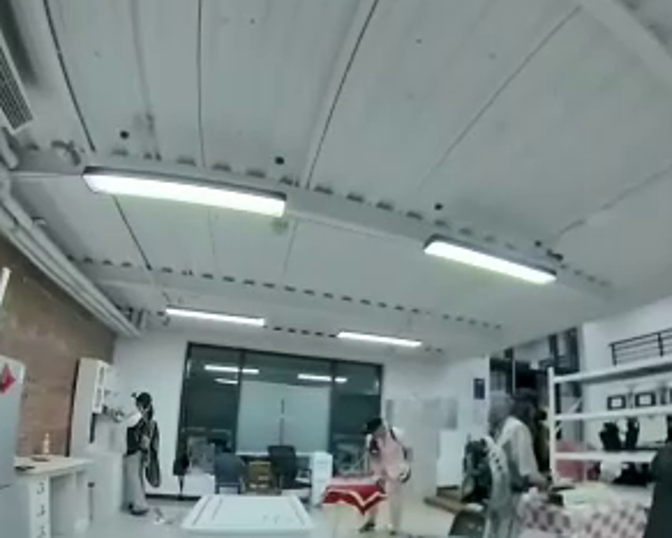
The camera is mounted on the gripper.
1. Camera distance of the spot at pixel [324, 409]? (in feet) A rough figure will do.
~17 ft
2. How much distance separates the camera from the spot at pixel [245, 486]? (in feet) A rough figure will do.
~14 ft
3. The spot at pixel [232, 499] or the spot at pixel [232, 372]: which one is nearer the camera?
the spot at pixel [232, 499]
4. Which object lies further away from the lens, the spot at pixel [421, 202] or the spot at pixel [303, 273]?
the spot at pixel [303, 273]
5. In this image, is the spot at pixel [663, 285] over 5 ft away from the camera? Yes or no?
yes
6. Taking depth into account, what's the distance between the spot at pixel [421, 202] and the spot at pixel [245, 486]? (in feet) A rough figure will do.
~14 ft
